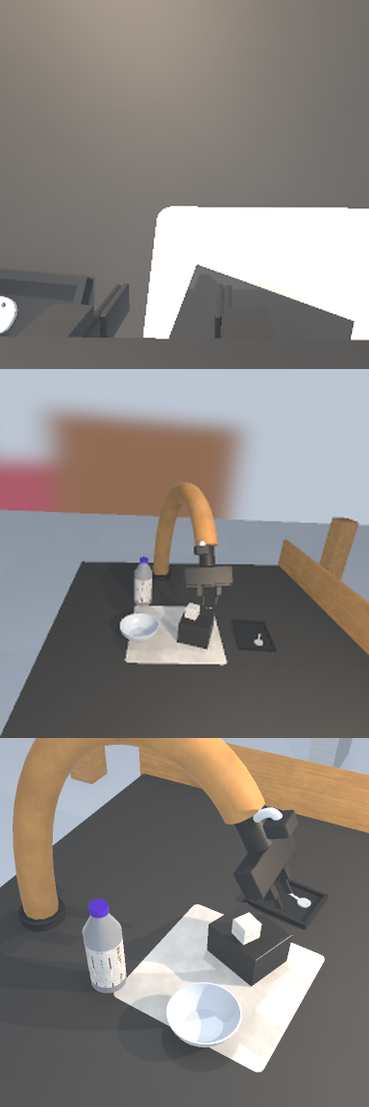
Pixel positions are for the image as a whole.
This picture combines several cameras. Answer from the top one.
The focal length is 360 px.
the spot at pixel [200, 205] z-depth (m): 0.31
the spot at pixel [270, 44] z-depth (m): 0.36
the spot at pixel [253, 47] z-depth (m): 0.36
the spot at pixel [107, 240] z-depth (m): 0.32
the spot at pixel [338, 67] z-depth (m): 0.33
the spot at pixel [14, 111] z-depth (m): 0.39
